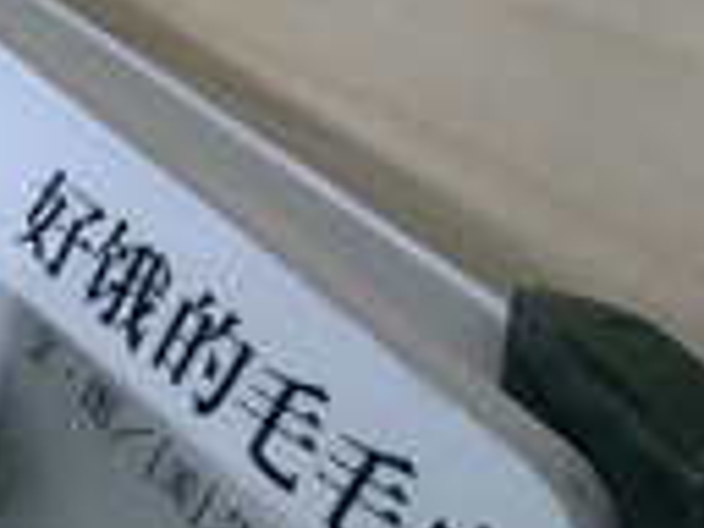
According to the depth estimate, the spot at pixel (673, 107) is 0.152 m from the camera.
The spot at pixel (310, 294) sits 0.087 m from the camera.
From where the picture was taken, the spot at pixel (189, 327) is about 0.091 m away.
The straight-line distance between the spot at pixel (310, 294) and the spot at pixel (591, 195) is 0.073 m.
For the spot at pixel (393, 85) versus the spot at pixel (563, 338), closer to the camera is the spot at pixel (563, 338).
